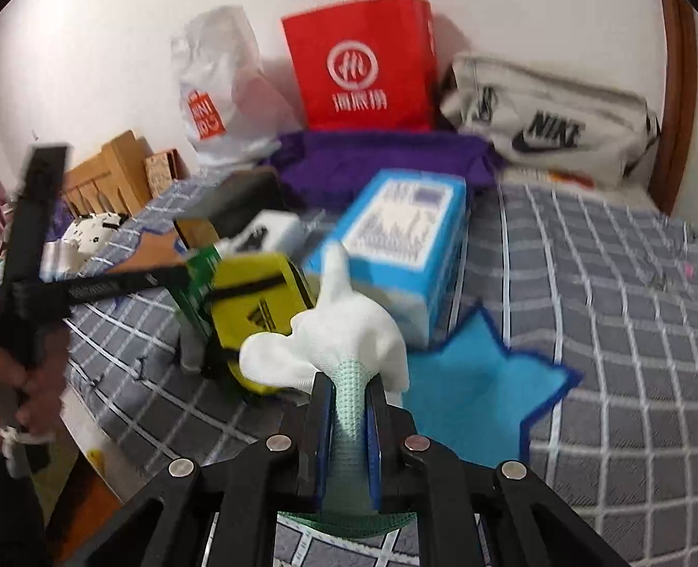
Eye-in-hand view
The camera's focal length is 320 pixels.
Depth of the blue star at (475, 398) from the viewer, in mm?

Somewhere near 182 millimeters.

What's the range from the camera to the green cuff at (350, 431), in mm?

95 millimeters or so.

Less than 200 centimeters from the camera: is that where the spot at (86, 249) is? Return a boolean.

True

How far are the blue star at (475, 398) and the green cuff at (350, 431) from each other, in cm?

Roughly 12.1 centimeters.

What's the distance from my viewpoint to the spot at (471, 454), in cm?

15.6 centimeters or so.

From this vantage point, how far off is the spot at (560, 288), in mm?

Estimated at 222 millimeters.

